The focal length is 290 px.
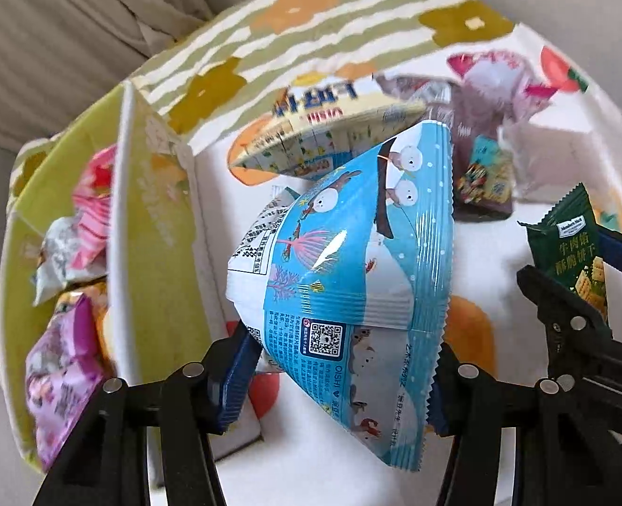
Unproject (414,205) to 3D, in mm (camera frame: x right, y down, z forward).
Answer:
(28, -13, 75)

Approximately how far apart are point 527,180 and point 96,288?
1.421 ft

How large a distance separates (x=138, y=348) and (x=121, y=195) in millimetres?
96

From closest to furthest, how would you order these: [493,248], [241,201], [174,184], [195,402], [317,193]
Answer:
[195,402] → [317,193] → [493,248] → [174,184] → [241,201]

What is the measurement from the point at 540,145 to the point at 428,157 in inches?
8.07

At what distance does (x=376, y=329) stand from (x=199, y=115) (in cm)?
80.4

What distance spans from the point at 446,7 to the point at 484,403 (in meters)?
0.96

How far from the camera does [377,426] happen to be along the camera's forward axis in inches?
3.10

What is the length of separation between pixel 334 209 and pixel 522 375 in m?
0.21

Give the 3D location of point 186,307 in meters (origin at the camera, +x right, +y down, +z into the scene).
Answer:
(-0.095, 0.041, 0.203)

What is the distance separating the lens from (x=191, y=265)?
0.24m

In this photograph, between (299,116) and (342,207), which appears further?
(299,116)

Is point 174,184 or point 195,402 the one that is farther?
point 174,184

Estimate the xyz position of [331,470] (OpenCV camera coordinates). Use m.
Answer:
(0.013, 0.177, 0.187)

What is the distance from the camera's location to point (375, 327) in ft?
0.25

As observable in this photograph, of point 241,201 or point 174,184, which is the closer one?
point 174,184

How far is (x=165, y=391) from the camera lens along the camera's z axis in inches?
2.73

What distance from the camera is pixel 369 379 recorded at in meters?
0.08

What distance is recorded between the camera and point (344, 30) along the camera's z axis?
25.26 inches

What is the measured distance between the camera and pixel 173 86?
0.81 m

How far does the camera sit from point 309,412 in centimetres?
21.1

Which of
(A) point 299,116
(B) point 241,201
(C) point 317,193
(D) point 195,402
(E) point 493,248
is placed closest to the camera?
(D) point 195,402

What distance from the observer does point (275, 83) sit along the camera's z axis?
643 millimetres
